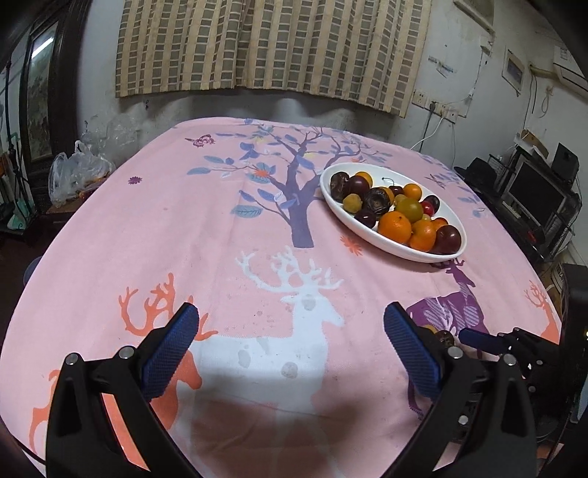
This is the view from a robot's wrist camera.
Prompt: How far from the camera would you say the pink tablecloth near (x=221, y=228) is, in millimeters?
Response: 256 millimeters

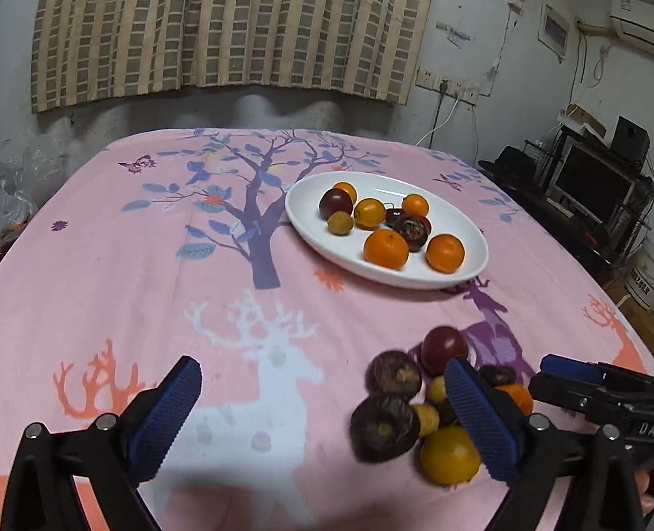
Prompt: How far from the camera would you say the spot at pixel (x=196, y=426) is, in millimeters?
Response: 155 millimeters

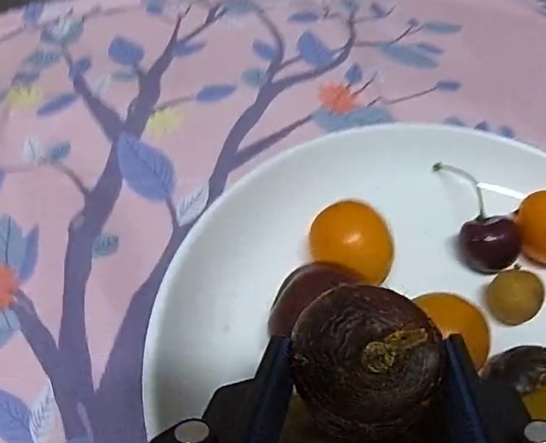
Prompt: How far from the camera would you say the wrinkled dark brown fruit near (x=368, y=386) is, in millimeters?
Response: 102 millimeters

